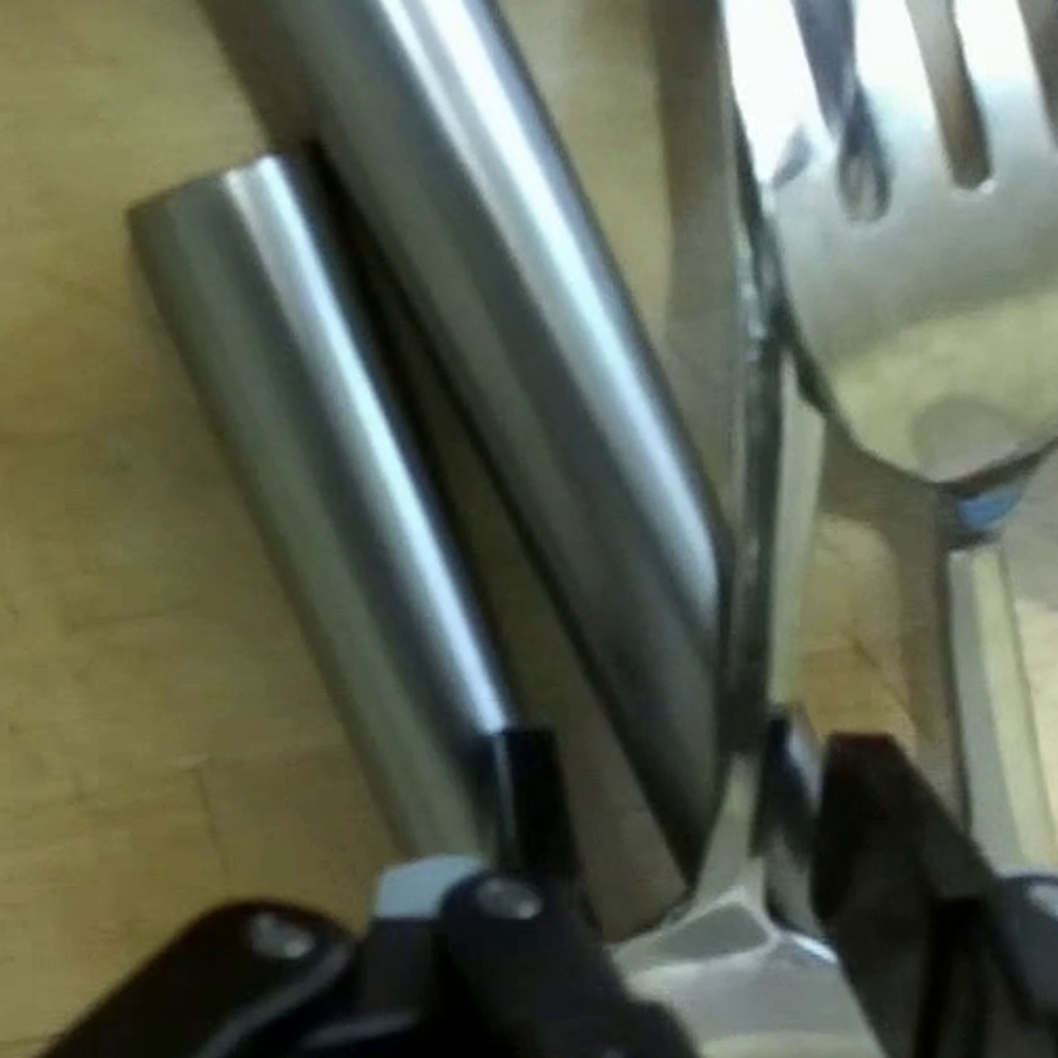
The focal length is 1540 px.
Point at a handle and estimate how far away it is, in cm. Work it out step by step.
Location: (246, 271)
Edge pixels: (271, 548), (430, 482)
Size in pixels = sqrt((430 - 271)**2 + (548 - 482)**2) = 172 px
Real size ~ 1.8 cm
Depth = focal length * real size / size in pixels = 1540 * 1.8 / 172 = 16.1 cm
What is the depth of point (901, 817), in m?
0.145
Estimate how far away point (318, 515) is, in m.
0.160
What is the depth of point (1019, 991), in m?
0.114
